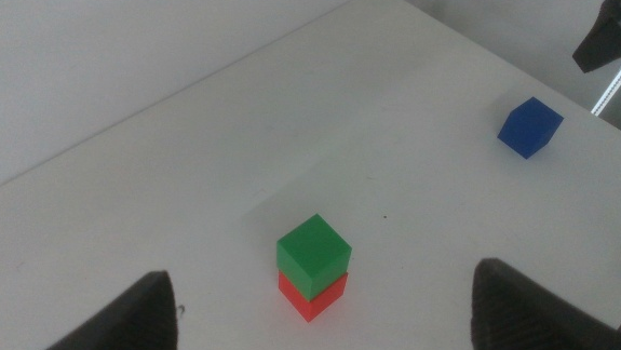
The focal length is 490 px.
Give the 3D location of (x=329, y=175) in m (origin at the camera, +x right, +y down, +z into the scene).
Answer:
(0.025, 0.001, 0.636)

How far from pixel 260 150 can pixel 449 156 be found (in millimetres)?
254

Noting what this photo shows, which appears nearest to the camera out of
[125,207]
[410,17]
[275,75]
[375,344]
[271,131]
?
[375,344]

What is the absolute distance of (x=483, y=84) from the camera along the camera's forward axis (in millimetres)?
747

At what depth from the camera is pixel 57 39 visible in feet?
1.76

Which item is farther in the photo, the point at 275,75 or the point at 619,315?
the point at 275,75

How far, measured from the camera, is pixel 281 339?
0.50 meters

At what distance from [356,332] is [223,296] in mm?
148

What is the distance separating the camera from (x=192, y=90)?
738mm

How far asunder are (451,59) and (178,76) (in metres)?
0.42

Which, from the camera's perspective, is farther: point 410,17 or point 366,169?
point 410,17

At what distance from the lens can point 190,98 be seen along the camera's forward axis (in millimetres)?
726

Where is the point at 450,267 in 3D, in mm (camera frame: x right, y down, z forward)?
(159, 105, 554)

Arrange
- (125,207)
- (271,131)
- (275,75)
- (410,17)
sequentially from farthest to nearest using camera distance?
(410,17) > (275,75) > (271,131) > (125,207)

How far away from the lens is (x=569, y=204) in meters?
0.61

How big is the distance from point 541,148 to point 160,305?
0.66 metres

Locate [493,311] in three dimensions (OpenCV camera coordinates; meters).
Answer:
(0.039, 0.030, 0.106)

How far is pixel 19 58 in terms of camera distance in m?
0.52

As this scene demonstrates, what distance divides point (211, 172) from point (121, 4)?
22.3cm

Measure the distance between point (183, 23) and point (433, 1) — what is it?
1.835ft

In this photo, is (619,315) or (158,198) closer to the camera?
(619,315)

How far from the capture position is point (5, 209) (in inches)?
23.46

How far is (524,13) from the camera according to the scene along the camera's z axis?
2.786ft
